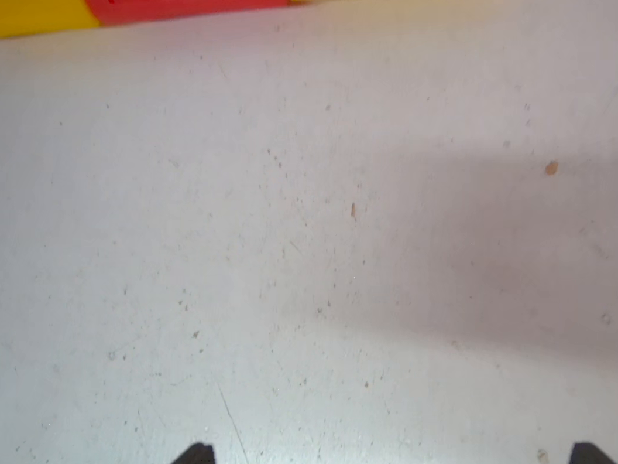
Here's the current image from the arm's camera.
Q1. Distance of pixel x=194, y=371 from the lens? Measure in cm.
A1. It's roughly 24.3 cm from the lens.

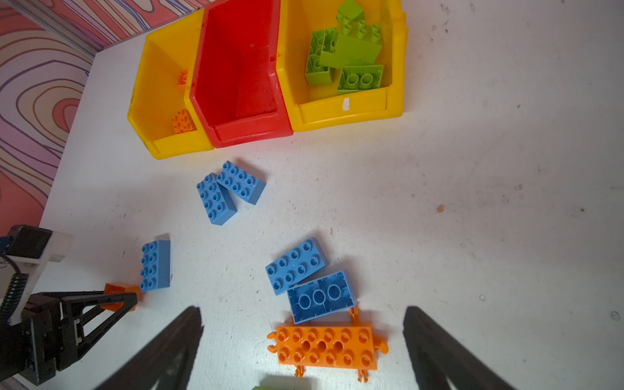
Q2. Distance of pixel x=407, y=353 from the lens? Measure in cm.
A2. It's roughly 19.9 cm from the lens.

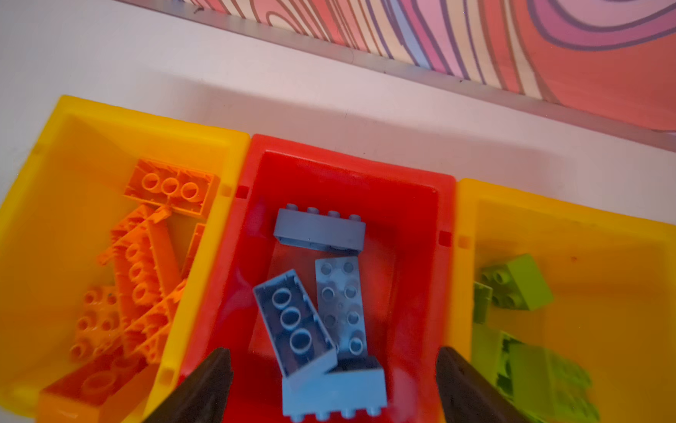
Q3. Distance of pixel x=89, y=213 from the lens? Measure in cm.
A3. It's roughly 18.6 cm from the lens.

